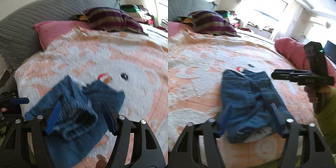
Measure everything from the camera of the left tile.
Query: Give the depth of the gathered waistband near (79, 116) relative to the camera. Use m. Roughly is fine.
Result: 0.14 m
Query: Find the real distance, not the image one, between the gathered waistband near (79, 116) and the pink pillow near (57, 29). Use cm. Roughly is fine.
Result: 66 cm
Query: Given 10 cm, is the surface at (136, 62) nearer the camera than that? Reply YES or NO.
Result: NO
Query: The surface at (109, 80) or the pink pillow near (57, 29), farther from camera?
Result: the pink pillow near (57, 29)
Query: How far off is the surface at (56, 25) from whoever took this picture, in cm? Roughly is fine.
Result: 52 cm
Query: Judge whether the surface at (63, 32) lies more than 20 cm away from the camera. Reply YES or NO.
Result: YES
